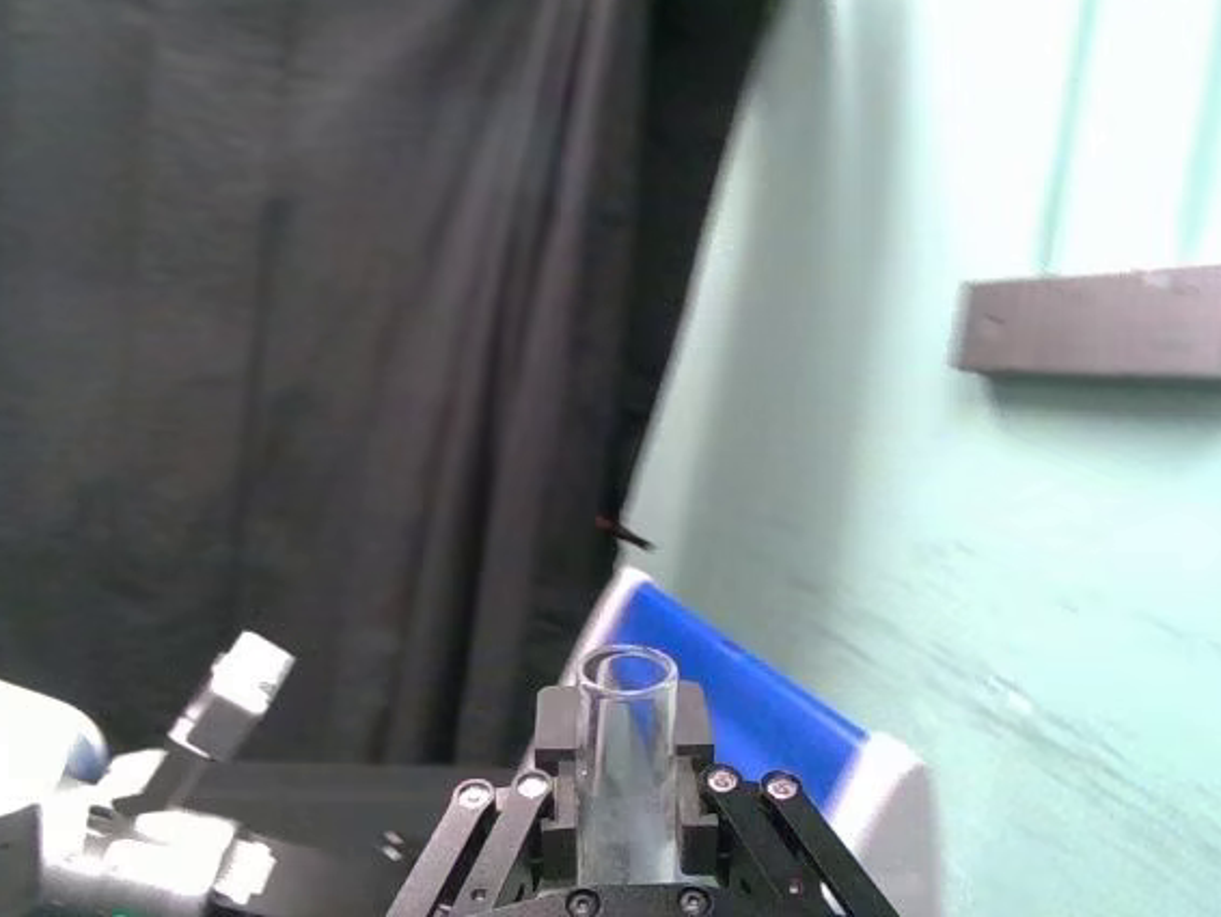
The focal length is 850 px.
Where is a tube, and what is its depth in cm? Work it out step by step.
Location: (626, 771)
Opposite edges: (578, 765), (673, 764)
Size in the image = √((673 − 578)² + (765 − 764)²) = 95 px
Physical size ≈ 1.6 cm
Distance = focal length × physical size / size in the image = 850 × 1.6 / 95 = 14.3 cm
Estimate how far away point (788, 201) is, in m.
1.212
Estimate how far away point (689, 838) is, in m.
0.143
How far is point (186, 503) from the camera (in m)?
1.236
